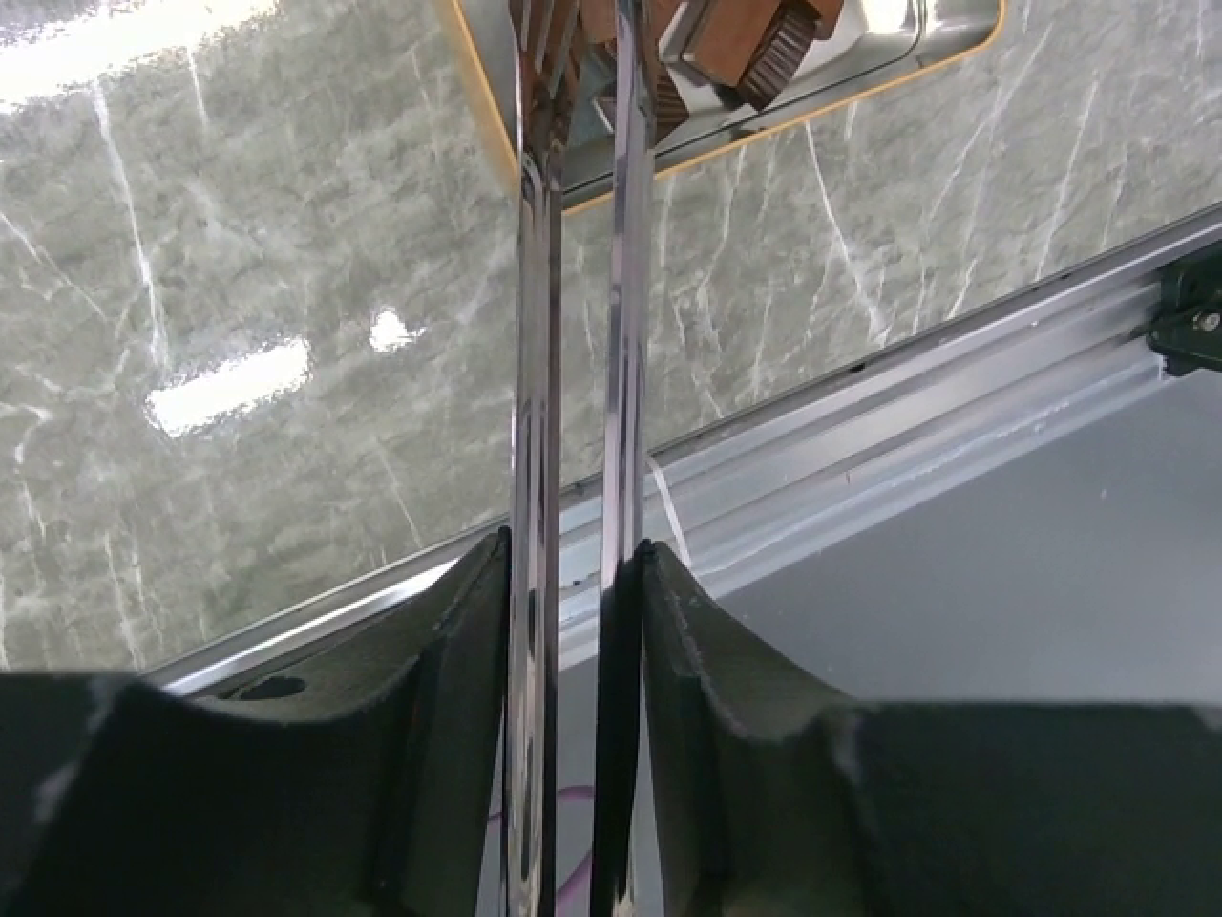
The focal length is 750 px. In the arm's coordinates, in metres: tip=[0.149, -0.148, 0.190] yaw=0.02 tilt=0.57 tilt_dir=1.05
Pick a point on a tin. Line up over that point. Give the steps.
Tin: at (821, 115)
Going straight down, the gripper lands at: (578, 552)
Offset right in the image ≈ 0.159 m
Offset up in the image ≈ 0.089 m
Image right, in the arm's axes = (cos(yaw), sin(yaw)) = (cos(0.02), sin(0.02)) = (1.000, 0.020)
Image up, in the arm's axes = (-sin(yaw), cos(yaw)) = (-0.020, 1.000)
Move = offset right × image right + offset up × image up = 0.159 × (1.000, 0.020) + 0.089 × (-0.020, 1.000) = (0.157, 0.092) m
Target = tip + move = (0.149, -0.148) + (0.157, 0.092) = (0.306, -0.056) m
Length of the move = √(0.157² + 0.092²) = 0.182 m
Lined up before the move (within 0.02 m)? 0.182 ≥ 0.02, so no
